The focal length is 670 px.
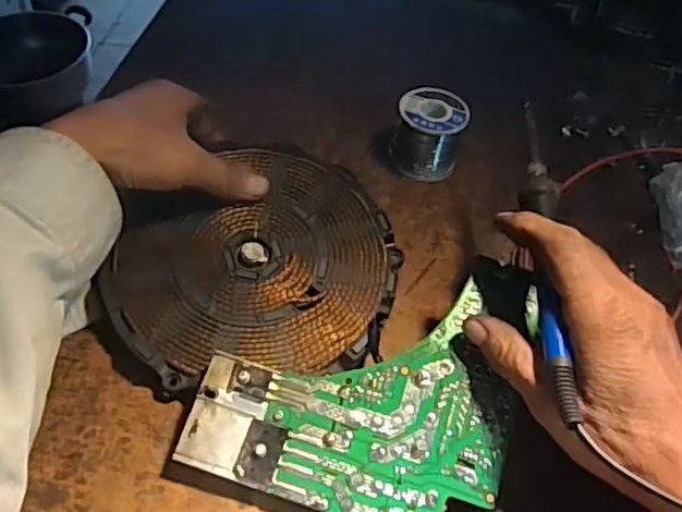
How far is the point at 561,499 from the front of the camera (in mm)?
353

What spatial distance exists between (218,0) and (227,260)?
34.6cm

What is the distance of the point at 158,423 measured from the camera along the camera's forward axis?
376 mm

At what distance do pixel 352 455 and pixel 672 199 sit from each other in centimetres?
27.3

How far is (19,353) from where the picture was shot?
30.1cm

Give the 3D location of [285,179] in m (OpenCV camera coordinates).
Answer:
(-0.038, -0.053, 0.460)

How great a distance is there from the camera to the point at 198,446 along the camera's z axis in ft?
1.151

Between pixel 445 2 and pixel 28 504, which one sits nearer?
pixel 28 504

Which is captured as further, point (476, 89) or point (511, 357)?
point (476, 89)

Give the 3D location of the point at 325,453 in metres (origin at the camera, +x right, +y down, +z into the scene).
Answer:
(-0.008, 0.104, 0.350)

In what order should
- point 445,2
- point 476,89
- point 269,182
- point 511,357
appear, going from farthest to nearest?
1. point 445,2
2. point 476,89
3. point 269,182
4. point 511,357

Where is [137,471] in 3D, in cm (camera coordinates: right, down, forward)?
(-10.9, 11.5, 35.7)

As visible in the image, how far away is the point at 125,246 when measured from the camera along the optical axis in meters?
0.418

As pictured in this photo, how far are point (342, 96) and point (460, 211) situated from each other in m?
0.155

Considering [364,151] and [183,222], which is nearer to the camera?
[183,222]

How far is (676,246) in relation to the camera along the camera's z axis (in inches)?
17.51

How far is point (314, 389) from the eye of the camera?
36.1 cm

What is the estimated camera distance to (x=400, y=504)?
1.127 feet

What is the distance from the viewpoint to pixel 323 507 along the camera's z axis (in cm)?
34.0

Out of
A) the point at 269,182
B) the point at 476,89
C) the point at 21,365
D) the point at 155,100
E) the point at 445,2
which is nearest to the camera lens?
the point at 21,365

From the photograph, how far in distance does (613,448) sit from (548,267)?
9.0 centimetres

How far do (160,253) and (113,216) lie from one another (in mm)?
54

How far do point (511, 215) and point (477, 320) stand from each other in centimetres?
6.0
